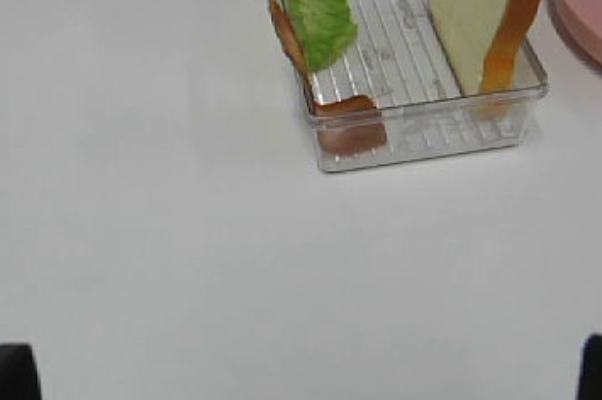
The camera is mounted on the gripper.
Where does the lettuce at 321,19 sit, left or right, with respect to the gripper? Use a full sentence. The lateral correction needed for the lettuce at 321,19 is to the right.
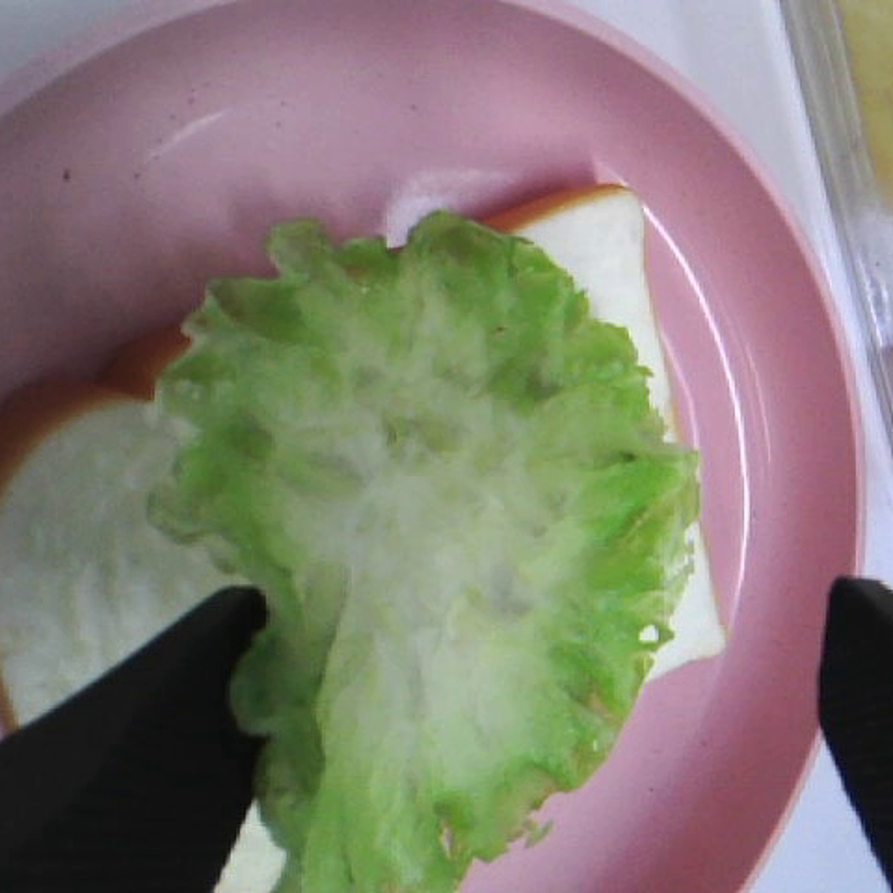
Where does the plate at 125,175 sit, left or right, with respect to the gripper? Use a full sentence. The lateral correction needed for the plate at 125,175 is to the left.
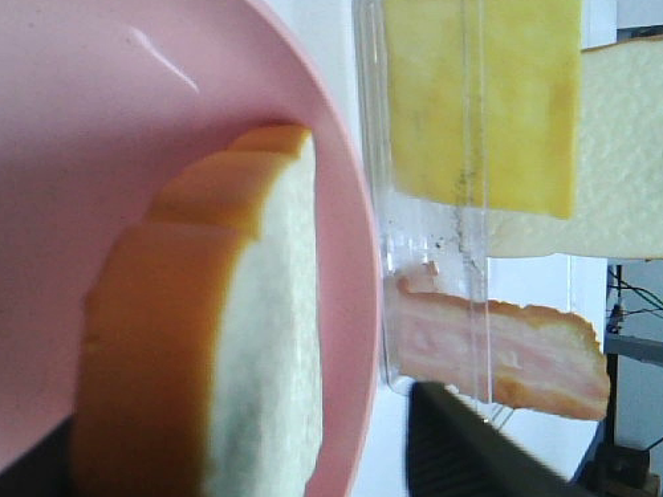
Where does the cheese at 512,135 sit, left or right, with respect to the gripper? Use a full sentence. The lateral correction needed for the cheese at 512,135 is to the right.
